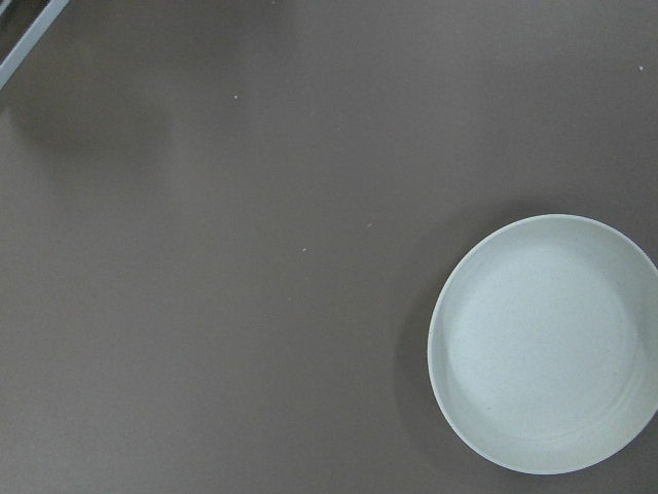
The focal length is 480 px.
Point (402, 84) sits three hundred forty-six millimetres from the camera.
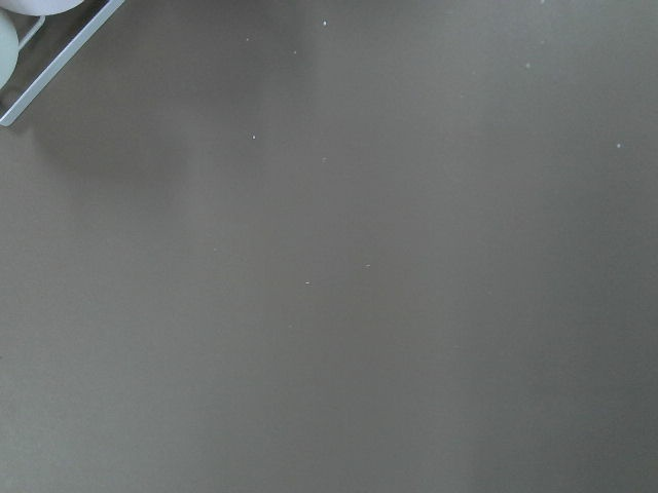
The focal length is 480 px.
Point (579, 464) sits four hundred fifty-six millimetres from the camera.
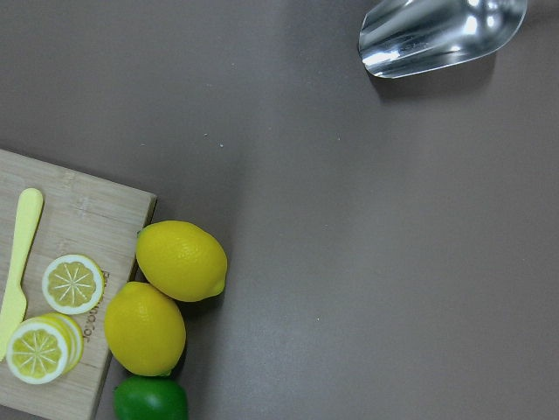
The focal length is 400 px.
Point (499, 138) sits four hundred nine millimetres from the camera.
